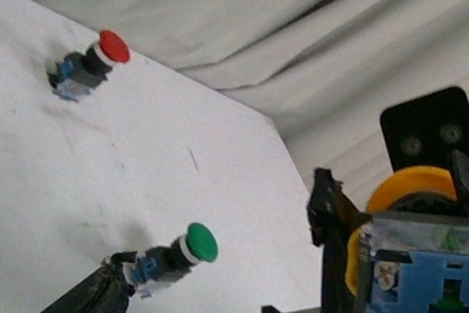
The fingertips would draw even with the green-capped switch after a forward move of 0.302 meters.
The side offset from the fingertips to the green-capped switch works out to 0.126 meters left.
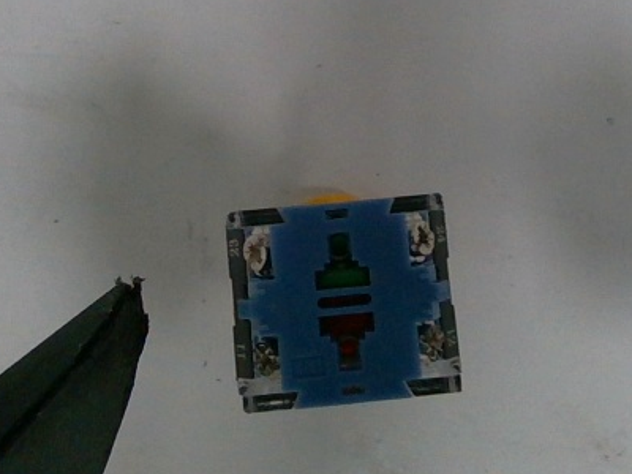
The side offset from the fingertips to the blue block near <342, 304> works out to 0.008 meters left.
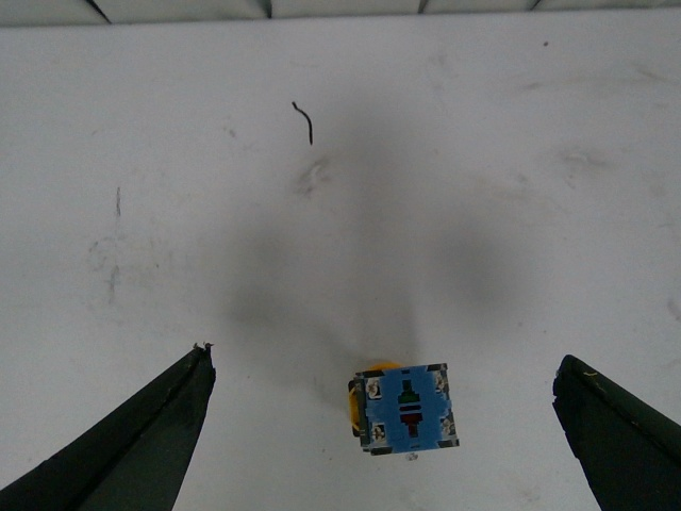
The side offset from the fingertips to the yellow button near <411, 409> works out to 0.017 meters right.
